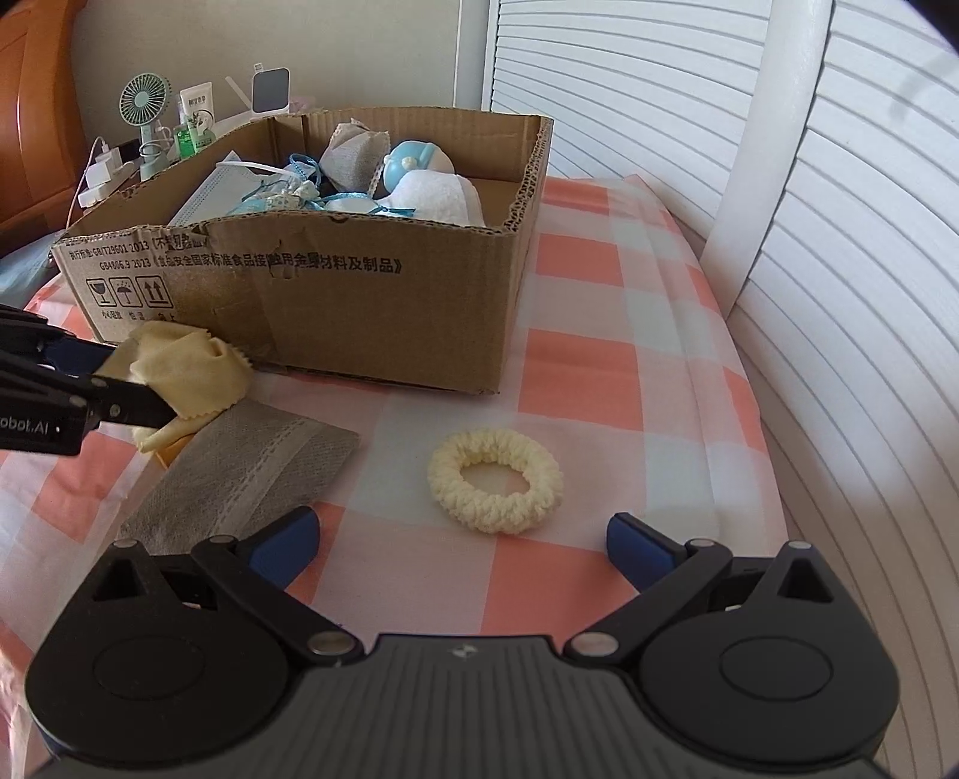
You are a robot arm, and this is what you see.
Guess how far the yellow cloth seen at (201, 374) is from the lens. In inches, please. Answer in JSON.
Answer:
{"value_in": 6.2}
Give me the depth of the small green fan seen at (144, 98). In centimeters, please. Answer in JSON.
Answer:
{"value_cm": 47.7}
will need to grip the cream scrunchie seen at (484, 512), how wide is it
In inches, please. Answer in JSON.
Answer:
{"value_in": 1.9}
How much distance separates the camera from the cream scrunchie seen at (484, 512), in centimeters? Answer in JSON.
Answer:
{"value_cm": 14.9}
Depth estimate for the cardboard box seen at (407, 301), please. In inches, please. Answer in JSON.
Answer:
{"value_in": 6.1}
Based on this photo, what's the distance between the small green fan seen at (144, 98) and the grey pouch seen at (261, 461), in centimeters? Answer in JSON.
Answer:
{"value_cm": 81.5}
